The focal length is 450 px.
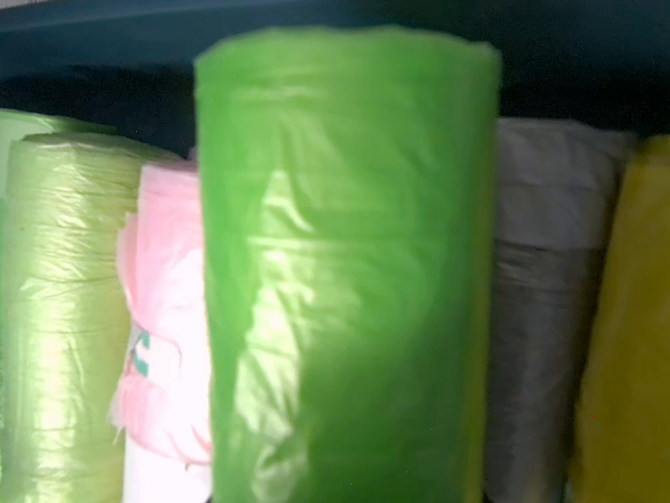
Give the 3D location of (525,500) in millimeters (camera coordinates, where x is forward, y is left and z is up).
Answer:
(115, -49, -59)

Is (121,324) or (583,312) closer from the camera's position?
(583,312)

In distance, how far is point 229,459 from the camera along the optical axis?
61mm

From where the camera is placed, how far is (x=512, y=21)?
87mm

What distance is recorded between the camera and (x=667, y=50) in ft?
0.275

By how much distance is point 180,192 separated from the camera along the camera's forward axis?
0.098 m

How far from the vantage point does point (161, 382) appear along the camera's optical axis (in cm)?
10.3

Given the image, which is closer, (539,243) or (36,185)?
(539,243)

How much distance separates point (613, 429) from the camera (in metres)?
0.098

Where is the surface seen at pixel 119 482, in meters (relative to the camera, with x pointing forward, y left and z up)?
(0.137, 0.063, -0.063)

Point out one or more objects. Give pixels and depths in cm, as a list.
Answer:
- grey roll [546, 262]: 10.4 cm

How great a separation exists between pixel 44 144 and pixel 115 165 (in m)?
0.019

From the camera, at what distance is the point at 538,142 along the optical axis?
100 millimetres

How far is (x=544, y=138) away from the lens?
10.0cm

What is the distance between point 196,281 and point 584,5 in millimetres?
88

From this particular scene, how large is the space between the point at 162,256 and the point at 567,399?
0.331 ft
